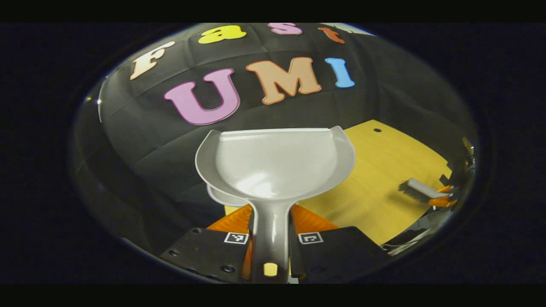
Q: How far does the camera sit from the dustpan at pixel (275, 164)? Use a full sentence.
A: Relative to the camera, the dustpan at pixel (275, 164) sits at a depth of 161 mm.
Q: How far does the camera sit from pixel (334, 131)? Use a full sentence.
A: Relative to the camera, pixel (334, 131) sits at a depth of 177 mm.
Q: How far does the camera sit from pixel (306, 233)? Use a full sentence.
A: Relative to the camera, pixel (306, 233) sits at a depth of 74 mm.
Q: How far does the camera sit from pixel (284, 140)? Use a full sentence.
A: Relative to the camera, pixel (284, 140) sits at a depth of 174 mm.
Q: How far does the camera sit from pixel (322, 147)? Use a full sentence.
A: Relative to the camera, pixel (322, 147) sits at a depth of 169 mm.
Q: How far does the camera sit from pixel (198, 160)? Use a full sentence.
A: Relative to the camera, pixel (198, 160) sits at a depth of 136 mm.
